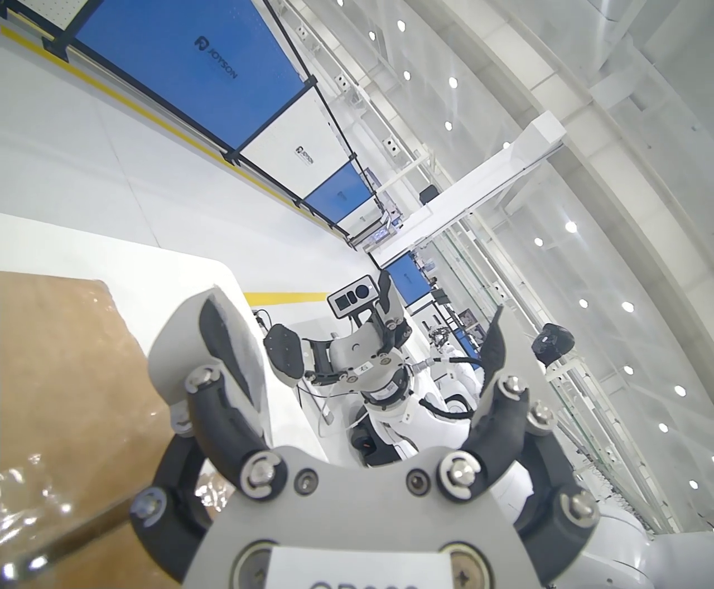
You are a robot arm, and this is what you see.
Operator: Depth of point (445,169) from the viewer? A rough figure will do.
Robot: Maybe 664cm.
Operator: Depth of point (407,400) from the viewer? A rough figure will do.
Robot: Maybe 31cm.
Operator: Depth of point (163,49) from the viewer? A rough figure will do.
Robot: Maybe 158cm.
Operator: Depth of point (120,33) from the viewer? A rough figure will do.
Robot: Maybe 138cm.
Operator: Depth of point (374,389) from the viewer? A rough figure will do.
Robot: Maybe 30cm.
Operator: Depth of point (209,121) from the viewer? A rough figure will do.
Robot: Maybe 219cm.
